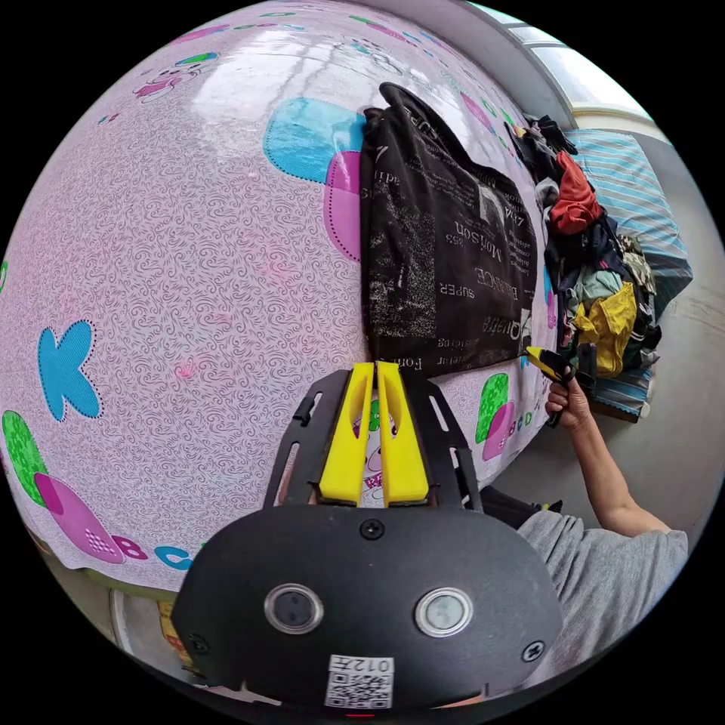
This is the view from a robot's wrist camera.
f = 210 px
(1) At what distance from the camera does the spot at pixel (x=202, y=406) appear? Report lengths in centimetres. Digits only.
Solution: 12.5
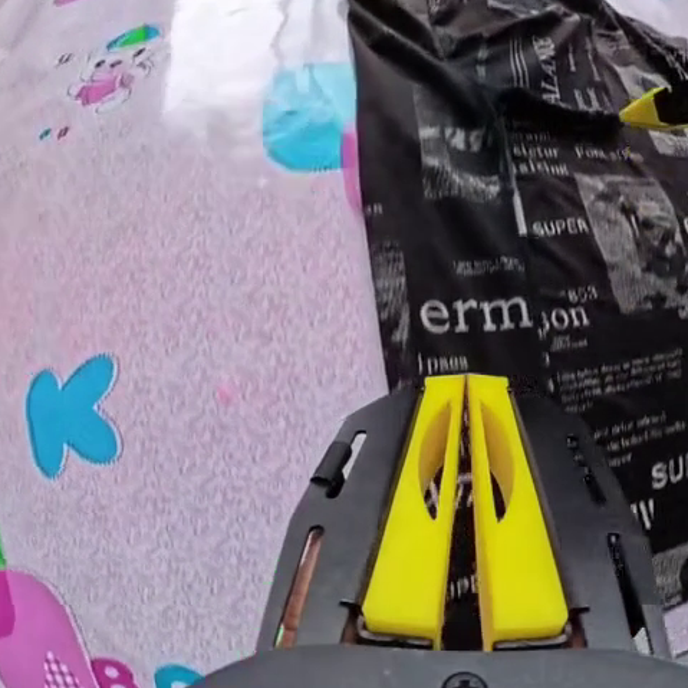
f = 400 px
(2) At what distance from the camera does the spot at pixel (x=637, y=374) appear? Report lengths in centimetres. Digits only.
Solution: 23.5
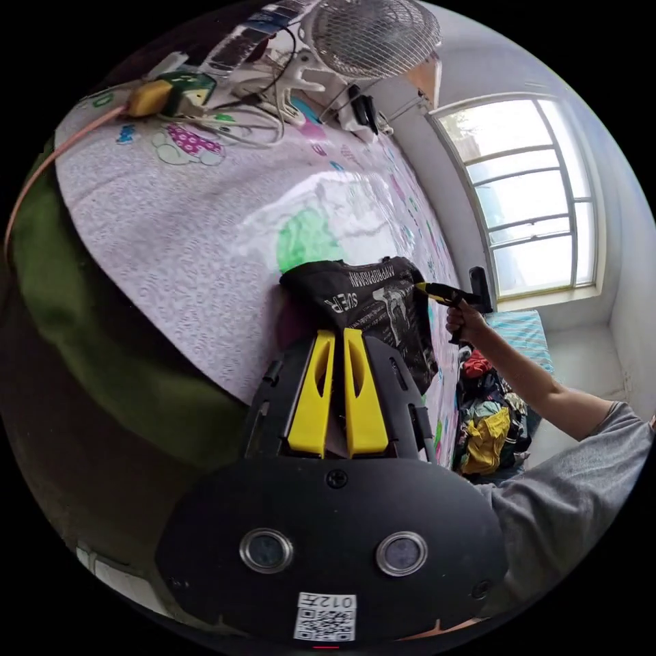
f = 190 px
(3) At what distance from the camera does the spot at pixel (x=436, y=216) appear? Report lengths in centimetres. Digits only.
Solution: 158.4
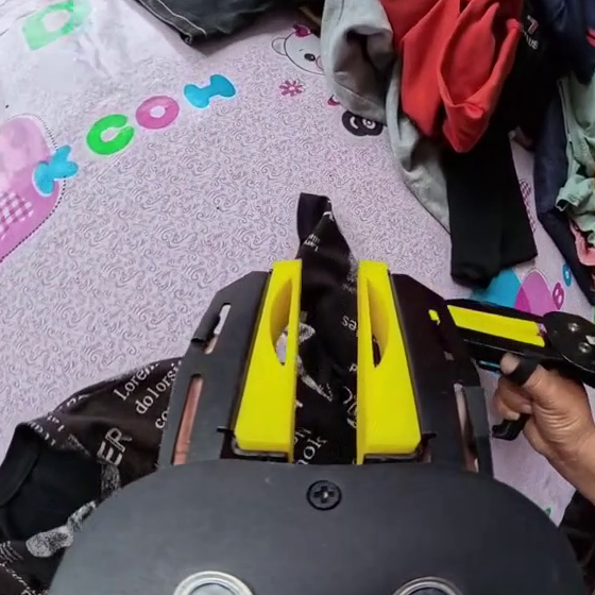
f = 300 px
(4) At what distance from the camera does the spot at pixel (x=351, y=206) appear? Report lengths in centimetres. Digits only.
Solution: 25.8
